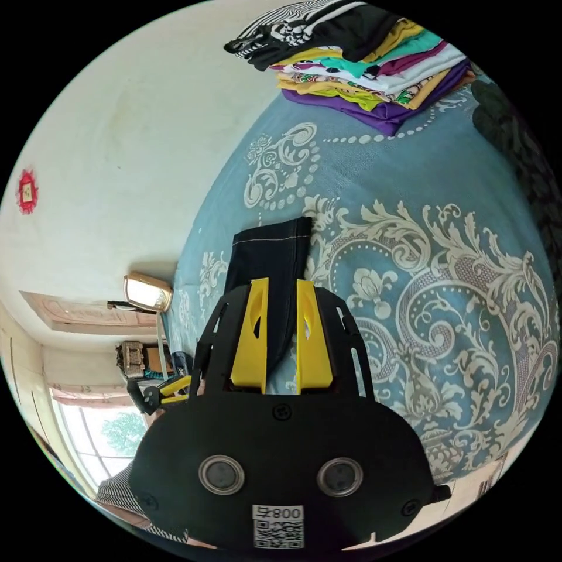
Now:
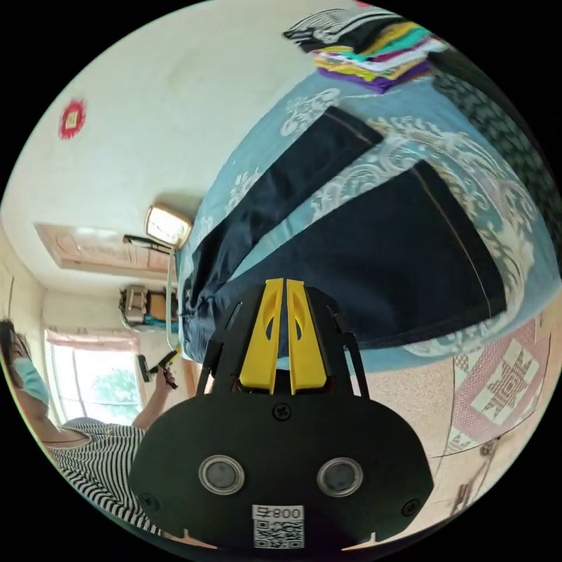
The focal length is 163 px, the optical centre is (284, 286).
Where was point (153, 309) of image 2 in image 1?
[151, 363]
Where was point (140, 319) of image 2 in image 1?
[140, 374]
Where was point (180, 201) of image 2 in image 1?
[154, 268]
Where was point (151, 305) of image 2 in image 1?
[148, 360]
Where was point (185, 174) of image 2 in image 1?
[153, 242]
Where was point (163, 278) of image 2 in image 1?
[154, 333]
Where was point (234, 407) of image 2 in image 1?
on the gripper
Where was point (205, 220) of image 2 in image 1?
[183, 293]
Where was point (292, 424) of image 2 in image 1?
on the gripper
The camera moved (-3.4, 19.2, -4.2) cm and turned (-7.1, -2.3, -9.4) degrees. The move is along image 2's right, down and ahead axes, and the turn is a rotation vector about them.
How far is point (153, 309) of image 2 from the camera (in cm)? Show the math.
Match in image 1: (151, 363)
Lens distortion: too large to triangulate
Estimated depth ≈ 177.1 cm
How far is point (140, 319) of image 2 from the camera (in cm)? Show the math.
Match in image 1: (140, 374)
Lens distortion: too large to triangulate
Estimated depth ≈ 160.4 cm
